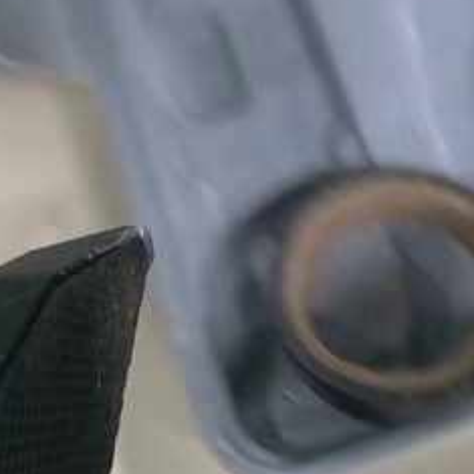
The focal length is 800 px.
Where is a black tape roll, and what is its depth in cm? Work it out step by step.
Location: (353, 202)
Endpoints: (399, 170), (399, 422)
Apparent size = 422 - 170 = 252 px
True size ~ 4.1 cm
Depth = focal length * true size / apparent size = 800 * 4.1 / 252 = 13.0 cm
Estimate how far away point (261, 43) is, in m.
0.155
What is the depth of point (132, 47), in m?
0.149
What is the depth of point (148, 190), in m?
0.139
